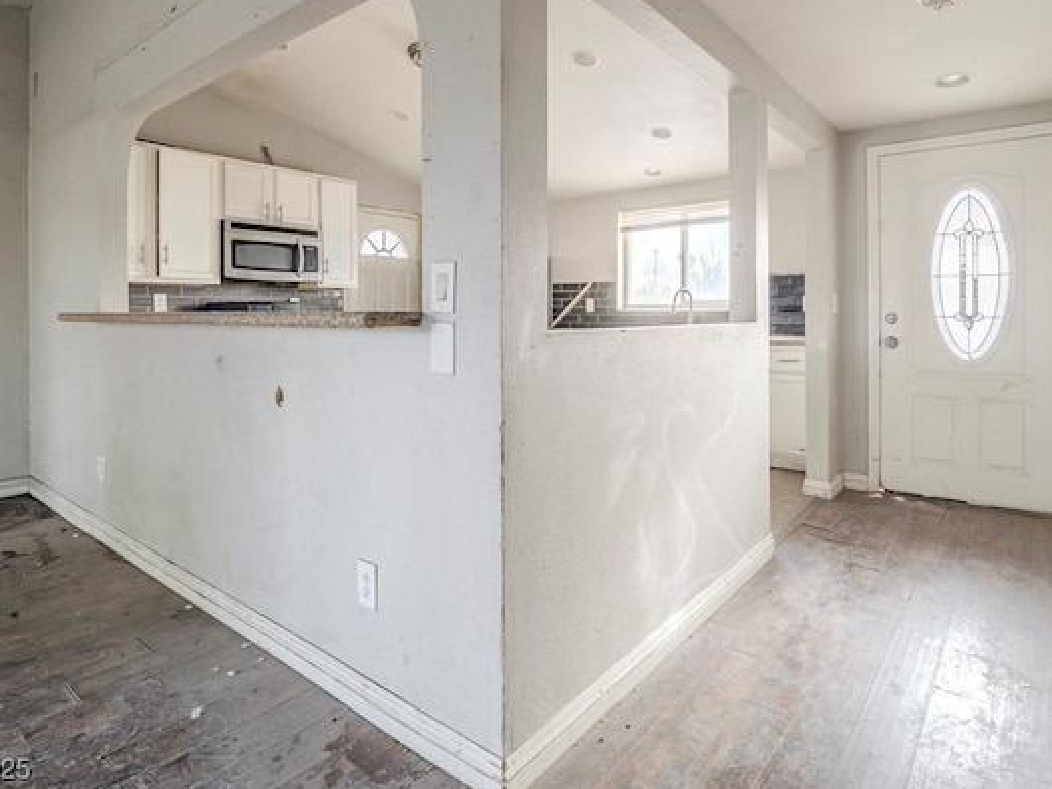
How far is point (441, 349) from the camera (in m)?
1.490
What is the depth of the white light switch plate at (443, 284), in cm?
148.6
